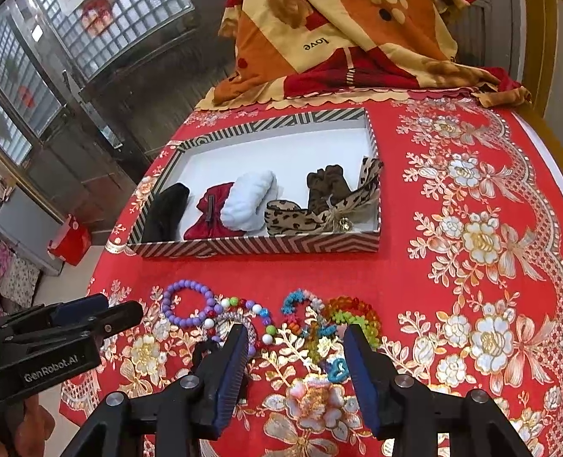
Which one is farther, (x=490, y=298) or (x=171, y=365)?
(x=171, y=365)

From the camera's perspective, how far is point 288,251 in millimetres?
269

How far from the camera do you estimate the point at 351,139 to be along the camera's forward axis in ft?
1.179

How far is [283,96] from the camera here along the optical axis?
0.501 meters

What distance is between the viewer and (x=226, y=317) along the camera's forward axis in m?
0.245

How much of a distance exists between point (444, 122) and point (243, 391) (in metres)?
0.466

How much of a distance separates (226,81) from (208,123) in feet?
0.523

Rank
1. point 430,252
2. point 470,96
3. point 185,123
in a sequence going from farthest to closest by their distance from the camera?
1. point 185,123
2. point 470,96
3. point 430,252

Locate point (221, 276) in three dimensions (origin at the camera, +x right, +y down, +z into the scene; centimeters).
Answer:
(-6.7, 5.3, 28.5)

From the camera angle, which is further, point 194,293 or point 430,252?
point 194,293

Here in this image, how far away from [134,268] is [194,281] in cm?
13.7

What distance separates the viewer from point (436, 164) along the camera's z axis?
0.295 metres

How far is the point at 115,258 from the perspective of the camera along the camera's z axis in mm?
372

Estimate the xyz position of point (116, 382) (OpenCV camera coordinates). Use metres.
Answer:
(-0.216, 0.187, 0.241)

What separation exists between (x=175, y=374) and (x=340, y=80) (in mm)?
560

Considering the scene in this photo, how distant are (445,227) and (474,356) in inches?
5.39

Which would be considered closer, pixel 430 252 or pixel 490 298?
pixel 490 298

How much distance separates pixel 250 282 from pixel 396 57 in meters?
0.513

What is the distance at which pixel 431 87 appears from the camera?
1.332 feet

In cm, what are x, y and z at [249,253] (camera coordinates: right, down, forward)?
(-3.5, 2.6, 28.3)

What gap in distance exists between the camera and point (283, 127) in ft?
1.304

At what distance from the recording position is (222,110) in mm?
572

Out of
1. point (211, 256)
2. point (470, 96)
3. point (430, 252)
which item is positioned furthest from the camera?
point (470, 96)
